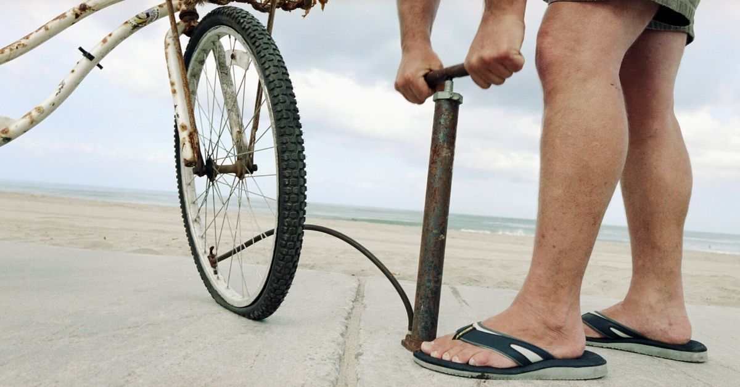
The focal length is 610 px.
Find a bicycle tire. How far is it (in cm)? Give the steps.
Pixel: (283, 166)
Edges: (237, 9), (252, 317)
Size in the image = sqrt((252 - 237)^2 + (317 - 9)^2) = 308 px
Real size ≈ 60.6 cm
Depth = focal length * real size / size in the image = 610 * 60.6 / 308 = 120.0 cm
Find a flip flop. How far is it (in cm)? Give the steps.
Pixel: (518, 354)
Edges: (414, 353), (606, 369)
Size in the image = sqrt((606 - 414)^2 + (369 - 353)^2) = 193 px
Real size ≈ 33.3 cm
Depth = focal length * real size / size in the image = 610 * 33.3 / 193 = 105.2 cm
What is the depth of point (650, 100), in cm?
131.8
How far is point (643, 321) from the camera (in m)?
1.30
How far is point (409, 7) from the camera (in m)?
1.24
